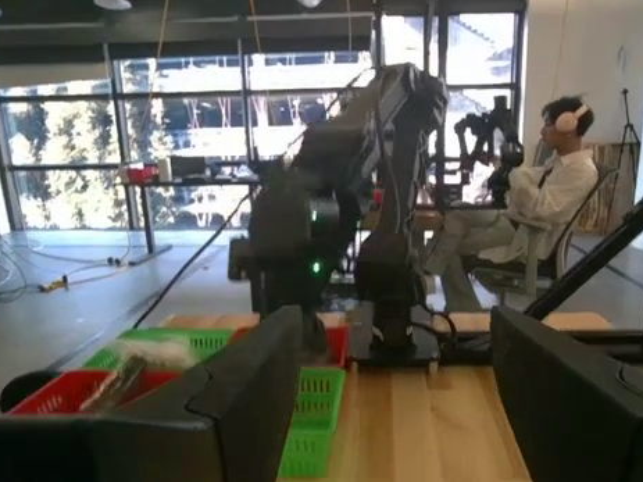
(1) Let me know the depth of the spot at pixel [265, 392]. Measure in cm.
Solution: Approx. 7.6 cm
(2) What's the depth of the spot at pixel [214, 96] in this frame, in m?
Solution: Approx. 4.572 m
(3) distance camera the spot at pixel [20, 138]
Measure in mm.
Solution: Approx. 4955 mm
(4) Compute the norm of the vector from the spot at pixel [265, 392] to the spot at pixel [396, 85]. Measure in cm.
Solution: Approx. 53.0 cm
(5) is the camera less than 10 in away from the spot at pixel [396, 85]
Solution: No
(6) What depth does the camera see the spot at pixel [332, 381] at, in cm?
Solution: Approx. 49.1 cm
